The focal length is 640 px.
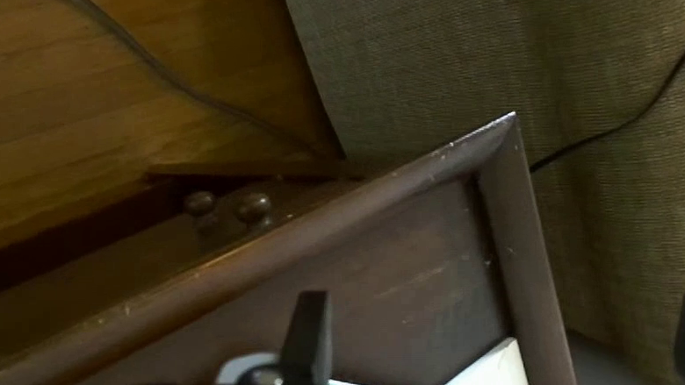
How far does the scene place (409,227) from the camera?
16.76 inches

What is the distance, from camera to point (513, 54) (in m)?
0.71

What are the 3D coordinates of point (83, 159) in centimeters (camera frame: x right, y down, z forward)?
(-35.9, -4.5, 92.4)

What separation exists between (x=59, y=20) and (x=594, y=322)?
0.80 meters

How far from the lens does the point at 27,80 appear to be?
887 millimetres

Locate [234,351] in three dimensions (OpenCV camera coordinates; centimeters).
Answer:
(-6.0, 8.9, 35.7)

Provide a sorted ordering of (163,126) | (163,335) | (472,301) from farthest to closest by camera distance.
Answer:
1. (163,126)
2. (472,301)
3. (163,335)

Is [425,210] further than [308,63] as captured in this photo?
No

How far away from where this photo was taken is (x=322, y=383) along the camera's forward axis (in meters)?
0.14

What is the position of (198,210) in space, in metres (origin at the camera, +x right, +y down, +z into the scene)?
(-0.110, 0.014, 0.503)

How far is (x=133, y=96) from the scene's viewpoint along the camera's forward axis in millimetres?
957

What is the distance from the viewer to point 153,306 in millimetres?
304

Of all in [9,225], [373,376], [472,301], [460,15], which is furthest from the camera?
[9,225]

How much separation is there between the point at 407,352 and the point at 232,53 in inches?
28.30

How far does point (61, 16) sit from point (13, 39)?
0.07 meters

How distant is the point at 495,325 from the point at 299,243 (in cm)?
19.5

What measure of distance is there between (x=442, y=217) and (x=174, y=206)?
1.287 feet

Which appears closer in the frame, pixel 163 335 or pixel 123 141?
pixel 163 335

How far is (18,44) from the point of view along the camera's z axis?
2.890 feet

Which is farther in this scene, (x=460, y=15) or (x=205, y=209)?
(x=460, y=15)

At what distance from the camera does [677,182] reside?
0.61 meters

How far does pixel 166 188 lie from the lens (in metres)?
0.82

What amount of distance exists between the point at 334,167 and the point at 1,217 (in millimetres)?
559
